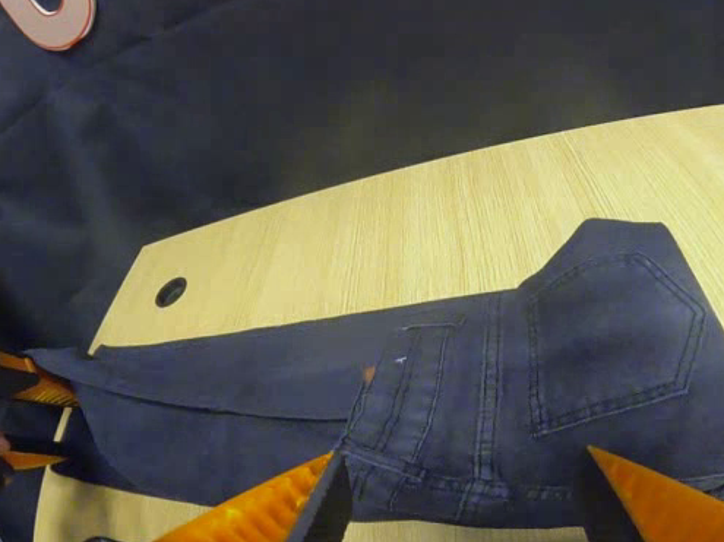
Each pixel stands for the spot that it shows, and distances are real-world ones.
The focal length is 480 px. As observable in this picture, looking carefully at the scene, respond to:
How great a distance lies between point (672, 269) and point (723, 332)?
5.8 centimetres

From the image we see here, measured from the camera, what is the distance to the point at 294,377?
1.326ft

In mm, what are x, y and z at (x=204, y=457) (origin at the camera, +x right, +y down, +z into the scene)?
(-143, 180, 360)

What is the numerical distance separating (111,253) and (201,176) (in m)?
0.31

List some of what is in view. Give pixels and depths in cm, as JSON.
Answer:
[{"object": "dark blue denim jeans", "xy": [445, 402], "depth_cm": 28.9}]

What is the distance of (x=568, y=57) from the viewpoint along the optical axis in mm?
456

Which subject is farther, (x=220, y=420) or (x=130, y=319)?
(x=130, y=319)

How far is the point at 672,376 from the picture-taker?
8.09 inches

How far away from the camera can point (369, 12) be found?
1.481ft

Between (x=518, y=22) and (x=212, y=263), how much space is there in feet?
1.75

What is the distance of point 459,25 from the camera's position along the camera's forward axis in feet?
1.48

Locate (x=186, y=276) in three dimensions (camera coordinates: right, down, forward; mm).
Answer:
(-259, 10, 655)

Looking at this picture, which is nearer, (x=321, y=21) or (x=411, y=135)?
(x=321, y=21)

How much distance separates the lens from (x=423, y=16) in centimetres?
44.7

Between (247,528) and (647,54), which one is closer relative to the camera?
(247,528)

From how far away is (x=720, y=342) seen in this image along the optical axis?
0.668ft

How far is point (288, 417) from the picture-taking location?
36.1 cm
